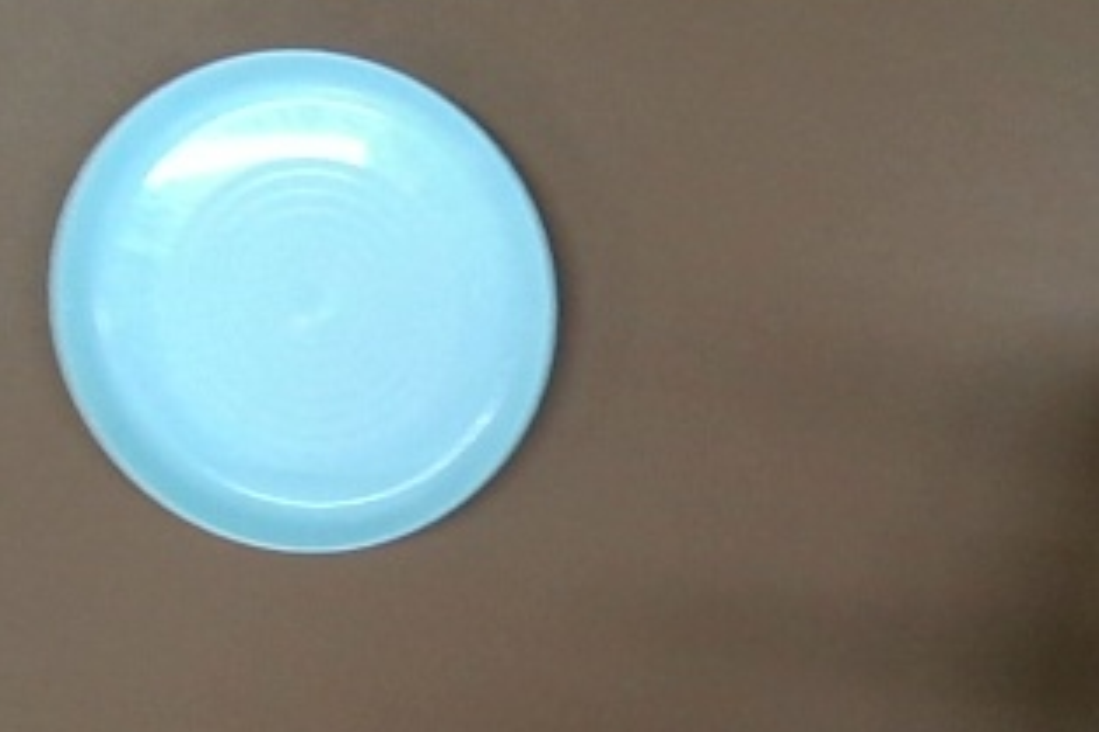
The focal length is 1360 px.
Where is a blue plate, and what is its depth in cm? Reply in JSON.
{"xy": [302, 295], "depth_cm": 51.5}
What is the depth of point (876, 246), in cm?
53.0
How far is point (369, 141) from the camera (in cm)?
50.2
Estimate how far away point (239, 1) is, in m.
0.498
